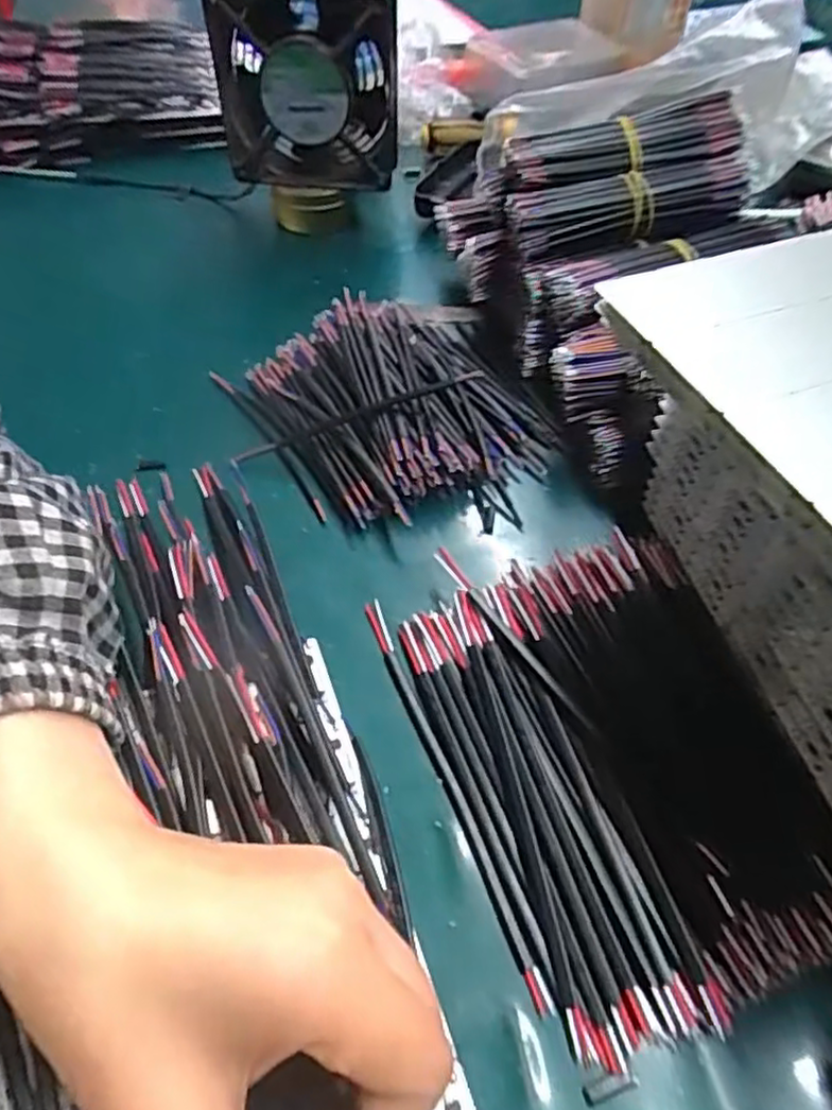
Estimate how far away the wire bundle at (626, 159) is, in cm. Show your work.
Edges: (503, 210), (743, 151)
Physical span ≈ 14.4 cm
Span in the image = √((743 − 503)² + (210 − 151)²) = 247 px
Focal length ≈ 710 px
Distance = focal length × physical span ÷ span in the image = 710 × 14.4 ÷ 247 = 41.4 cm
